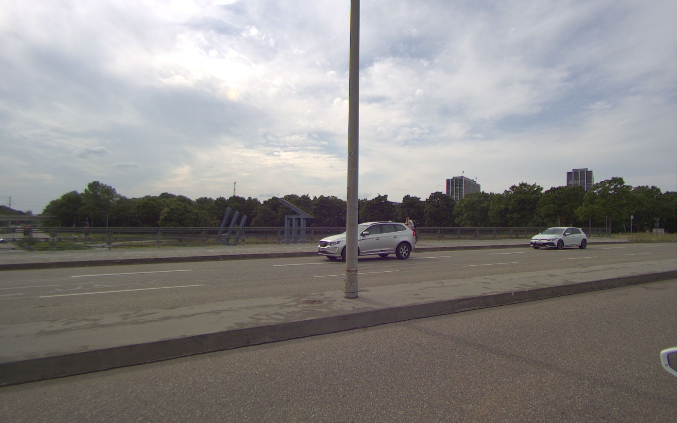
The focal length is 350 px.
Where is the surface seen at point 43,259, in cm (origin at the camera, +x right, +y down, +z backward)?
(-1070, 157, -1248)

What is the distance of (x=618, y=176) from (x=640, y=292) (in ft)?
238

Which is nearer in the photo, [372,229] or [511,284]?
[511,284]

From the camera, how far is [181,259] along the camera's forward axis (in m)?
13.6

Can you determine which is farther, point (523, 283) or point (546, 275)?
point (546, 275)

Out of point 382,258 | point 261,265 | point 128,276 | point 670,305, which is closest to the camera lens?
point 670,305

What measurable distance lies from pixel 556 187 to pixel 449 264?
76.7 m

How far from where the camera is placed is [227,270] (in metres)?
10.1

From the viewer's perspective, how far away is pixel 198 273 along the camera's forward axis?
9464 mm

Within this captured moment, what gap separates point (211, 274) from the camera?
9.42m

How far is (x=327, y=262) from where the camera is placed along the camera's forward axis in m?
12.8

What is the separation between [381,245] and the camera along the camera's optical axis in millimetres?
15288

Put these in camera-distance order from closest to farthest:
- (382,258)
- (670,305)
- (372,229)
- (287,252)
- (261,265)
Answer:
1. (670,305)
2. (261,265)
3. (382,258)
4. (372,229)
5. (287,252)

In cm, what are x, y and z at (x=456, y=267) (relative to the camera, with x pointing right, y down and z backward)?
(350, 158, -1059)

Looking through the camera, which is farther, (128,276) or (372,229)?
(372,229)

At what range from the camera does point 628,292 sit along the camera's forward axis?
22.0 feet

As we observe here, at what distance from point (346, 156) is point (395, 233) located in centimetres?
1054

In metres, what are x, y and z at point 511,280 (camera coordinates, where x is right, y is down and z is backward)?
(3.29, 1.23, -6.69)

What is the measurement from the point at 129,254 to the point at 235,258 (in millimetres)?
4030

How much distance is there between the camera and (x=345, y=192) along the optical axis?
18.0 feet

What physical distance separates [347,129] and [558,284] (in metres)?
5.14

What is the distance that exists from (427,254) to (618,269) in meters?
8.62

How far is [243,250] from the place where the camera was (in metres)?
15.9
